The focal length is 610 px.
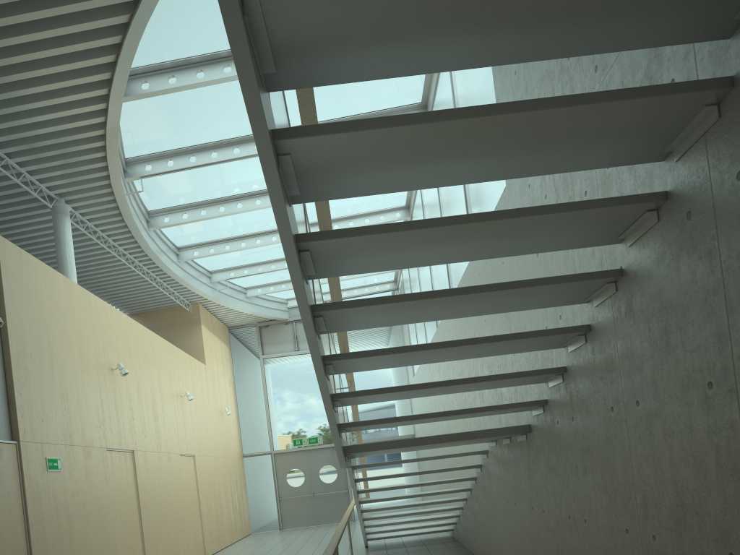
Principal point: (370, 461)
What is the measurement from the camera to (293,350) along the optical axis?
663 inches

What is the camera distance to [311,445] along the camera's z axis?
16747 millimetres

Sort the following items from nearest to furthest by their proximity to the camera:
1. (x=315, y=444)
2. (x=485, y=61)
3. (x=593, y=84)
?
(x=485, y=61)
(x=593, y=84)
(x=315, y=444)

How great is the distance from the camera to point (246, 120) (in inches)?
307

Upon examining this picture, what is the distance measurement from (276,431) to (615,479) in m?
14.0

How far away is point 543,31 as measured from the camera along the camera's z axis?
1.85 meters

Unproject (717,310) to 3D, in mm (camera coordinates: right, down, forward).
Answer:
(1264, -549, 2234)

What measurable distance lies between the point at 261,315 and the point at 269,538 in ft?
18.7

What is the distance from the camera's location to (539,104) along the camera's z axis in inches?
78.6

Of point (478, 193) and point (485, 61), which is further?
point (478, 193)

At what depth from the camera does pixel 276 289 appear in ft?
49.5

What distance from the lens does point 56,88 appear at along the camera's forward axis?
19.0 ft

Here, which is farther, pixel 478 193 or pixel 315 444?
pixel 315 444

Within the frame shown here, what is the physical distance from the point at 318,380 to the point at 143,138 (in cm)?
615

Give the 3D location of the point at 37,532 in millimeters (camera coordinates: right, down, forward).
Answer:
(-3326, 716, 6136)

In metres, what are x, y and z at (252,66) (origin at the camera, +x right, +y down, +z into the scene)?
(-0.32, -1.09, 1.69)

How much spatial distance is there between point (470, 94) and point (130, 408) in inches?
240

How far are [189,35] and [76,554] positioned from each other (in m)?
5.56

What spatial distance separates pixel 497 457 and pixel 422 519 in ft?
11.5

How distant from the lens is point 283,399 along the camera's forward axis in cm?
1677

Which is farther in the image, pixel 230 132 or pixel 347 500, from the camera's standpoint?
pixel 347 500

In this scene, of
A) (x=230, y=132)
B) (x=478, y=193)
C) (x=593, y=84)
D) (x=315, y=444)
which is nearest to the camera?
(x=593, y=84)

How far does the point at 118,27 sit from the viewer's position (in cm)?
528
